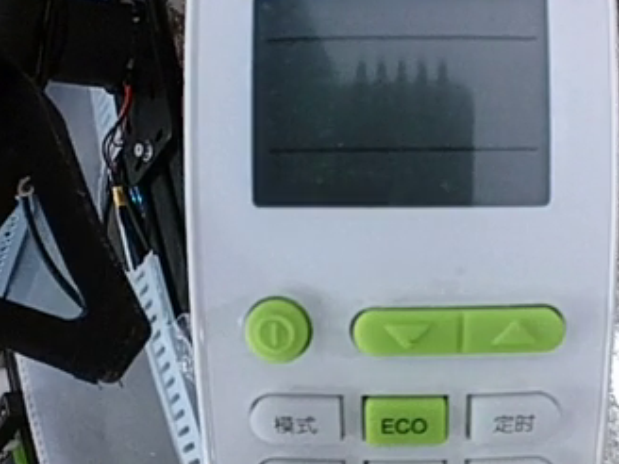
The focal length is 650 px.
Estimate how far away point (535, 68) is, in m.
0.076
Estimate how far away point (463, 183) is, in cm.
7.7
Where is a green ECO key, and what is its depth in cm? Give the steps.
Position in the image: (406, 421)
Edges: (363, 421), (448, 421)
Size in pixels = 448 - 363 = 85 px
Real size ≈ 1.1 cm
Depth = focal length * real size / size in pixels = 650 * 1.1 / 85 = 8.4 cm
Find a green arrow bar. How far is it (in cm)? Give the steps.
Position in the image: (457, 331)
Edges: (353, 333), (565, 329)
Size in pixels = sqrt((565 - 353)^2 + (333 - 329)^2) = 212 px
Real size ≈ 2.6 cm
Depth = focal length * real size / size in pixels = 650 * 2.6 / 212 = 8.0 cm
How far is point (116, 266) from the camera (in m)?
0.125
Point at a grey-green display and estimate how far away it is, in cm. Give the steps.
Position in the image: (401, 99)
Edges: (253, 99), (548, 99)
Size in pixels = 548 - 253 = 295 px
Real size ≈ 3.5 cm
Depth = focal length * real size / size in pixels = 650 * 3.5 / 295 = 7.7 cm
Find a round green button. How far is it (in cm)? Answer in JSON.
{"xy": [278, 331], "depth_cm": 7.6}
